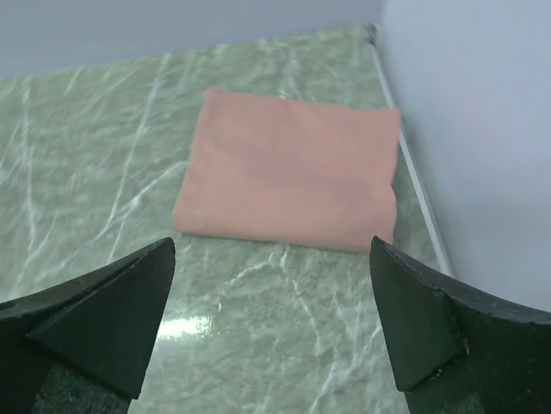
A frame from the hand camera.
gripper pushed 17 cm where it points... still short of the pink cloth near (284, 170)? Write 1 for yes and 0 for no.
1
